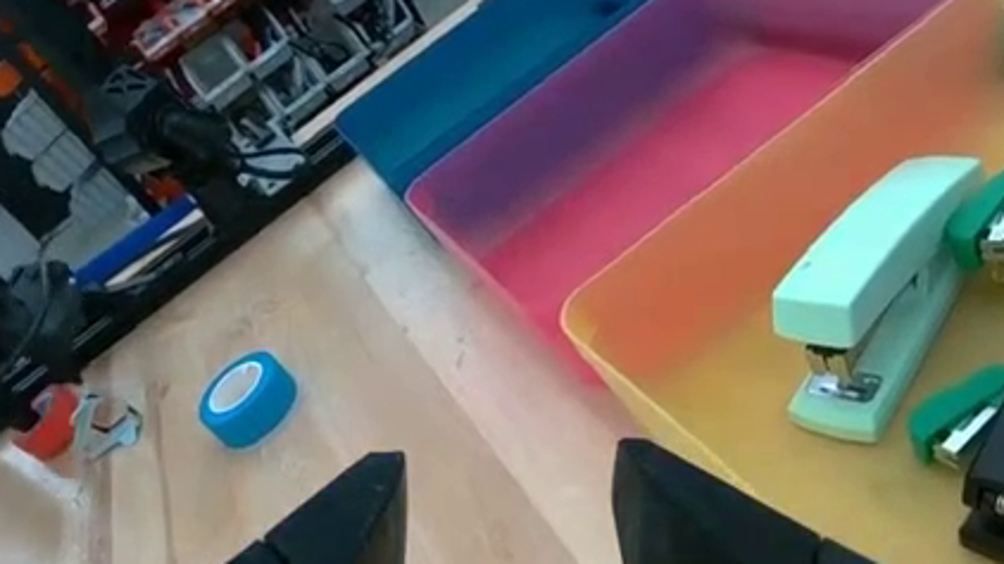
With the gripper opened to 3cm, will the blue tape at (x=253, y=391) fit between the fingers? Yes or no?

no

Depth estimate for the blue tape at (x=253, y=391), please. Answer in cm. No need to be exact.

It's roughly 49cm from the lens.

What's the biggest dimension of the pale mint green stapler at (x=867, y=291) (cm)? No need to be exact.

Estimated 12cm.

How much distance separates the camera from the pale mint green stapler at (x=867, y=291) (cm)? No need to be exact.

The camera is 25cm from the pale mint green stapler at (x=867, y=291).

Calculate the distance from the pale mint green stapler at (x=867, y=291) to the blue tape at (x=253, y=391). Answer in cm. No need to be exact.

About 35cm.

